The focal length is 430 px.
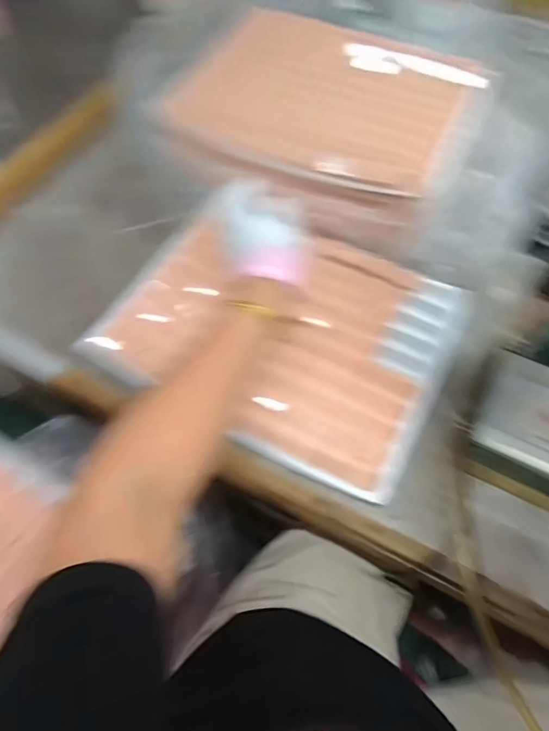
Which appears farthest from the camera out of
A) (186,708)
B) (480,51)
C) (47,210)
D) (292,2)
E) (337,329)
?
(292,2)

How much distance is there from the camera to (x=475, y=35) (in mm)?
739

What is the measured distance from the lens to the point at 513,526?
0.428m

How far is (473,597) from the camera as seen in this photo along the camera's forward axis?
389 millimetres

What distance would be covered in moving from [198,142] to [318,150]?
0.157 metres

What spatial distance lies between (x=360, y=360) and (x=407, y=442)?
0.112 m

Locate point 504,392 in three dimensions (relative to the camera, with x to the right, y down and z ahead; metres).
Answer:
(0.248, 0.029, 0.459)

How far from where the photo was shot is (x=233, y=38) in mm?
657

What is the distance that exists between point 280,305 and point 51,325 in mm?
325

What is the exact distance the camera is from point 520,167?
0.557 meters

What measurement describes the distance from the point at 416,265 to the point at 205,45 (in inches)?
19.19

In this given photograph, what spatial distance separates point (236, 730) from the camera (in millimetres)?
408

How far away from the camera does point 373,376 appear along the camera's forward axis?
509 mm

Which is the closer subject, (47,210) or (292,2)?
(47,210)

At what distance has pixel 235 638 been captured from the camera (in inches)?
17.57

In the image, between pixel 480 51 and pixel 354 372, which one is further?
pixel 480 51

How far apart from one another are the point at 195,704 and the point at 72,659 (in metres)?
0.247

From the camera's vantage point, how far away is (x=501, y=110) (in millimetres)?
583

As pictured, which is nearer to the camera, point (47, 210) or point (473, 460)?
point (473, 460)

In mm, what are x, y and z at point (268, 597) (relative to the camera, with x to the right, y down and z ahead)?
(-6, 260, 476)

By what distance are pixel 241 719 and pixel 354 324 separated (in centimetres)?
43.6

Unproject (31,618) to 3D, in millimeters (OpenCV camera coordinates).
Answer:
(-123, 128, 215)

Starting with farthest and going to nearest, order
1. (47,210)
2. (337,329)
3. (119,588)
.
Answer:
(47,210) > (337,329) > (119,588)
